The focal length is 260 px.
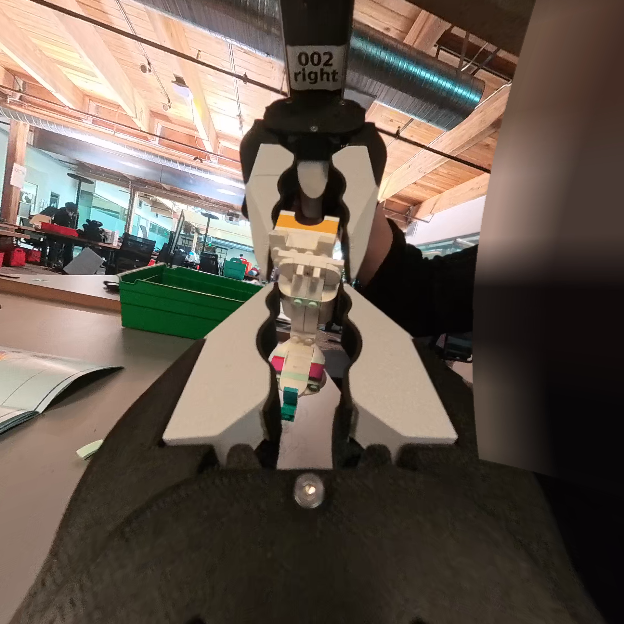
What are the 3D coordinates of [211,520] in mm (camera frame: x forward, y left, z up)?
(46, 18, -37)

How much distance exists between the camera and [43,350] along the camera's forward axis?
1.108 feet

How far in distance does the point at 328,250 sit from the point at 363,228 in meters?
0.033

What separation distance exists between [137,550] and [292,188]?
7.20 inches

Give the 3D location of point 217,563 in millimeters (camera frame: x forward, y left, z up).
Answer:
(41, 15, -40)

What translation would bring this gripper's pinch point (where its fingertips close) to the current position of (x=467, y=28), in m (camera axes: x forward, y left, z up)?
(1.734, -1.118, 2.030)

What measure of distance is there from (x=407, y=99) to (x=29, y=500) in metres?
3.074

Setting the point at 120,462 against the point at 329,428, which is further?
the point at 329,428

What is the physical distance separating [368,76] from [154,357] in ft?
9.006

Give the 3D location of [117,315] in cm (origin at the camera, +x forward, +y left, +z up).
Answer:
(58.2, 43.3, -0.7)

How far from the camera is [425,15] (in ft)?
7.370

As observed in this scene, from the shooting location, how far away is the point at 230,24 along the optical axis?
1964 mm

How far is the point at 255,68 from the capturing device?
3.381m

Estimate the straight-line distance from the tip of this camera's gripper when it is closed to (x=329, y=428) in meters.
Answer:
0.220

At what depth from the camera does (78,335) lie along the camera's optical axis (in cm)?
41.7

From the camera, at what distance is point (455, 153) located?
142.78 inches

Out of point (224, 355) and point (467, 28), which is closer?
point (224, 355)

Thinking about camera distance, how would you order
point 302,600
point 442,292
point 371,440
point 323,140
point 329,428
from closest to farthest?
point 302,600 → point 371,440 → point 323,140 → point 329,428 → point 442,292

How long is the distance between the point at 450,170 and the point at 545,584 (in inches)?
229.56

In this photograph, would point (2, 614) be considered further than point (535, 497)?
Yes

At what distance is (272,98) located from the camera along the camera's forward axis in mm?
3404

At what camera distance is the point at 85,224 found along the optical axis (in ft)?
12.161

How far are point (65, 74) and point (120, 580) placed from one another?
729.1 centimetres

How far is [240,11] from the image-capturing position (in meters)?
1.874

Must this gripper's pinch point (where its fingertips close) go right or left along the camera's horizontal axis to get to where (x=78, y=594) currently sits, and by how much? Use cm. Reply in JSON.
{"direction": "left", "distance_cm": 3.5}

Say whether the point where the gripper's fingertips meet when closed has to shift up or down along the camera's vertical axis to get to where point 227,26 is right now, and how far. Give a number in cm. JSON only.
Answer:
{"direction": "up", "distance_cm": 214.8}

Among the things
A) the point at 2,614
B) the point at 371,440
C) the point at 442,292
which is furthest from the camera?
the point at 442,292
